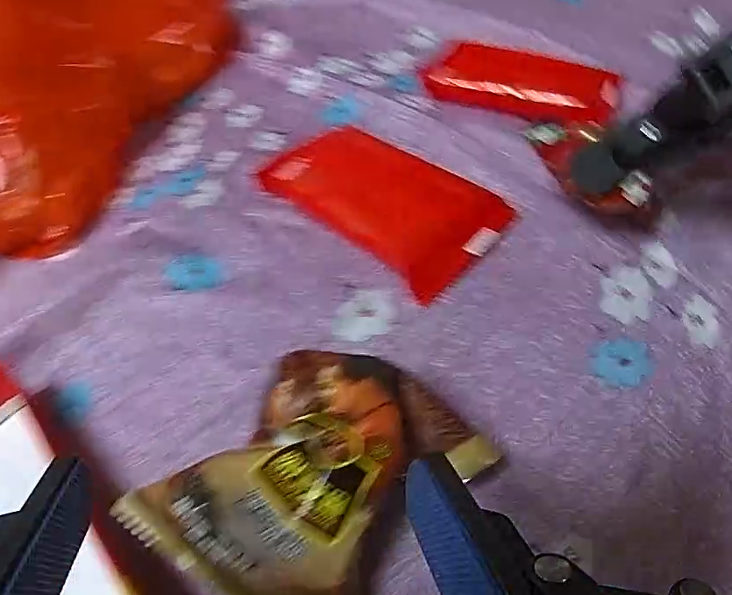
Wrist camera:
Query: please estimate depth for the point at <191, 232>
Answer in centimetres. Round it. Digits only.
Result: 26
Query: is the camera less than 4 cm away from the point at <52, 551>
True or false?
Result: false
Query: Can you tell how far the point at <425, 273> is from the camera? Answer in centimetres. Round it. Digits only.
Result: 21
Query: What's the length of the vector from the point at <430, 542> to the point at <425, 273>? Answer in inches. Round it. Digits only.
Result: 5
